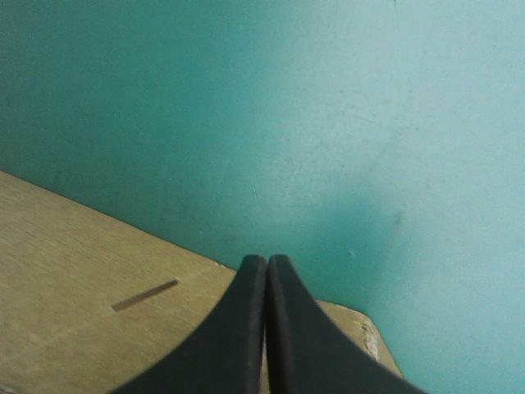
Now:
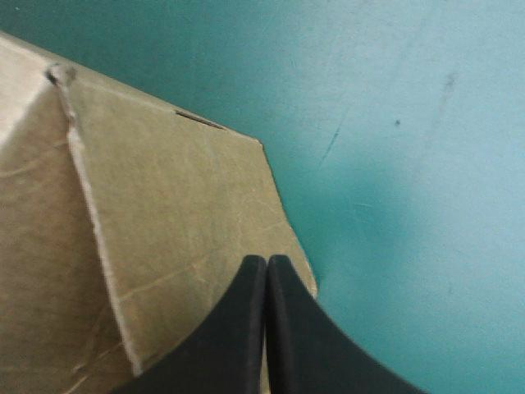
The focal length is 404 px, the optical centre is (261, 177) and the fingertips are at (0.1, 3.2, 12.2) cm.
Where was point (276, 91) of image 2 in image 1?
[237, 216]
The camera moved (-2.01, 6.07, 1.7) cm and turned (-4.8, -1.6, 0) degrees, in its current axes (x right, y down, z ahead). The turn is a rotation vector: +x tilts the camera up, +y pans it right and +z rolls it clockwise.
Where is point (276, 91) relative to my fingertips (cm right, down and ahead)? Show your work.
Same point in image 1: (237, 216)
Lens distortion: small
Without the rotation = (237, 216) rotated by (4.8, 1.6, 0) degrees = (248, 182)
Disparity in y = 182 - 91 = 91 px
Pixels from centre = 182 - 177 = 5 px
Depth = (focal length · move down - pixels from centre · move ahead) / disparity = (404 · 6.07 - 5 · 1.7) / 91 = (2452.28 - 8.5) / 91 = 2443.78 / 91 = 26.9 cm
Right of the camera = (x - centre x) · depth / focal length = (276 - 261) · 26.9 / 404 = 1.0 cm
Down from the camera = (y - centre y) · depth / focal length = (91 - 177) · 26.9 / 404 = -5.7 cm
From the fingertips = (right, down, depth) - fingertips = (1.0, -5.7, 26.9) - (0.1, 3.2, 12.2) = (0.9, -8.9, 14.7) cm
Is that point where the fingertips would close? no
